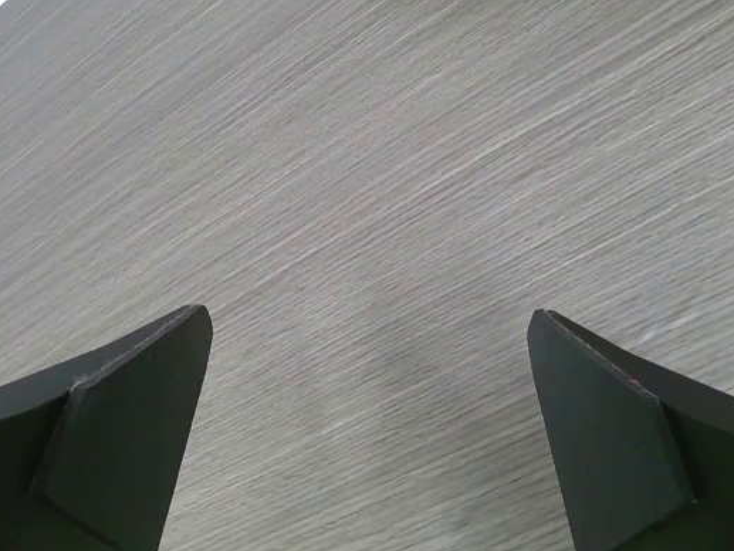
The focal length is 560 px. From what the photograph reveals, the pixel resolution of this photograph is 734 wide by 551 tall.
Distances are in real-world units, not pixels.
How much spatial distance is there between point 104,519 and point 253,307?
0.19 metres

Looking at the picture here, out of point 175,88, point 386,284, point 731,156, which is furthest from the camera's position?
point 175,88

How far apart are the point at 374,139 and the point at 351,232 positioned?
0.05 meters

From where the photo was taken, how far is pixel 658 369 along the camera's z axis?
0.339ft

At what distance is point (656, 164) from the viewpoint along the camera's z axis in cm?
21.9

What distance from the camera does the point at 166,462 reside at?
0.413 ft

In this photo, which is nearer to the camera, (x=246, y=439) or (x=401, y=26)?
(x=246, y=439)

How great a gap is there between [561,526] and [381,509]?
7.0cm

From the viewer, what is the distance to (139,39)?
1.318 ft

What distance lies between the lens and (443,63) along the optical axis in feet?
0.91

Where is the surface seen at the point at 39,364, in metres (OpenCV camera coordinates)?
(-0.203, 0.055, 0.345)

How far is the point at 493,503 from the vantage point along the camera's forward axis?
0.691 feet

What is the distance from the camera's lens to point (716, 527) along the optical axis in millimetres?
70

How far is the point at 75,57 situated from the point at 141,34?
70mm

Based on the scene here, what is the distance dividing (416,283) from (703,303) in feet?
0.37

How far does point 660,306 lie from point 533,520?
9.2 centimetres

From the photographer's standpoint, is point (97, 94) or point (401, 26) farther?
point (97, 94)

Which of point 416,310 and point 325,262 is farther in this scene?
point 325,262

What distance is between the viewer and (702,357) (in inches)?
7.63

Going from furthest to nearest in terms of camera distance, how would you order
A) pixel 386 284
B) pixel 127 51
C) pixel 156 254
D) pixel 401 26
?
1. pixel 127 51
2. pixel 156 254
3. pixel 401 26
4. pixel 386 284

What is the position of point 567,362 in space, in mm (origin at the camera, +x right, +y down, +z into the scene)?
(44, 19, 123)

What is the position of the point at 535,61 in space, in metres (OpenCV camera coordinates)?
(0.079, -0.100, 0.256)

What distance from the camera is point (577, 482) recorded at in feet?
0.38
